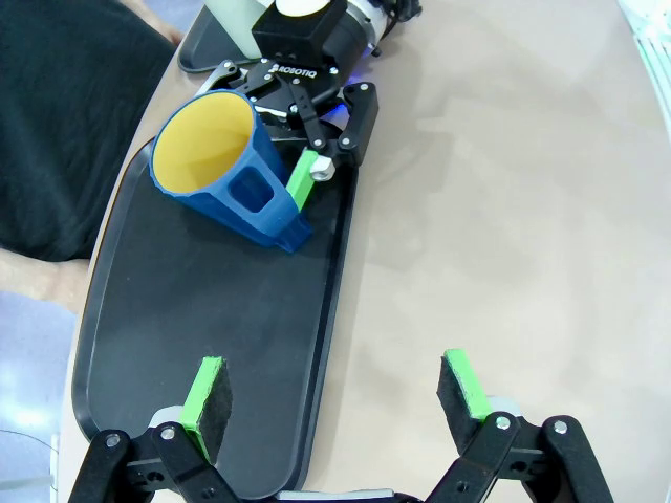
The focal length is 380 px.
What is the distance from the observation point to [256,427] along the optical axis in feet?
0.898

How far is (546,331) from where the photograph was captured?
246mm

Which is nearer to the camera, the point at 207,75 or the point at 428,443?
the point at 428,443

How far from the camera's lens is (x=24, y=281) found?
36.3 cm

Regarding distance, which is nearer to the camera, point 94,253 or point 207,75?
point 94,253

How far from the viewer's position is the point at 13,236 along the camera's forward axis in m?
0.344

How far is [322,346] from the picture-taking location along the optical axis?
27.2 cm

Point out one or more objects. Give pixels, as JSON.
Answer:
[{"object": "mug", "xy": [226, 174]}]

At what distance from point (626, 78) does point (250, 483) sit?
526 millimetres

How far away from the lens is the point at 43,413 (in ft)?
4.501

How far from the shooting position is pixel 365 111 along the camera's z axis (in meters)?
0.247

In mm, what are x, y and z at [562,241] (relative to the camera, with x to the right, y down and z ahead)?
(178, -13, 260)

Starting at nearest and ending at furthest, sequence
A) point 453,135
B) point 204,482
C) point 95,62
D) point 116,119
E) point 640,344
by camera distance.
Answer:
1. point 204,482
2. point 640,344
3. point 453,135
4. point 95,62
5. point 116,119

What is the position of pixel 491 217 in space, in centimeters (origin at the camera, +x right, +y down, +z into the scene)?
(12.3, -3.2, 28.0)

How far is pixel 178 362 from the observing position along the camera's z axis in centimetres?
30.7

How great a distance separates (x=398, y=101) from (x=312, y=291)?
0.193 metres

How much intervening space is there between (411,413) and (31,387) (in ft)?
6.837

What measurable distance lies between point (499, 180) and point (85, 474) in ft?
1.042
